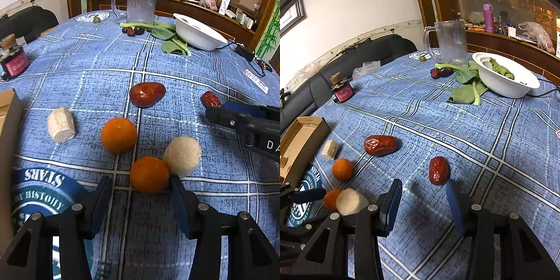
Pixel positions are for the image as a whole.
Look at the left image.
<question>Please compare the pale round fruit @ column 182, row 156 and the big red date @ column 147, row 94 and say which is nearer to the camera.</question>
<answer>the pale round fruit</answer>
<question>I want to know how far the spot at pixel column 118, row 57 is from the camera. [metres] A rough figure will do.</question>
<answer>approximately 0.22 m</answer>
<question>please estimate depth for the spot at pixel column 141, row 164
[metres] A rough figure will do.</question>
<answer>approximately 0.11 m</answer>
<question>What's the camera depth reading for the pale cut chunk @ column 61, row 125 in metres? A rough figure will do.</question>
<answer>approximately 0.12 m</answer>
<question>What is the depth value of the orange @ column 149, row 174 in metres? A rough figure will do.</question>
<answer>approximately 0.11 m</answer>
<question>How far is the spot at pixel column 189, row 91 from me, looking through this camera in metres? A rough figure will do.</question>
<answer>approximately 0.19 m</answer>
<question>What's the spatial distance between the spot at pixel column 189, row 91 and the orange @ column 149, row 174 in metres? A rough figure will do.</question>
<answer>approximately 0.14 m</answer>
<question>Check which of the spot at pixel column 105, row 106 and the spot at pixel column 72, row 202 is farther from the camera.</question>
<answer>the spot at pixel column 105, row 106</answer>
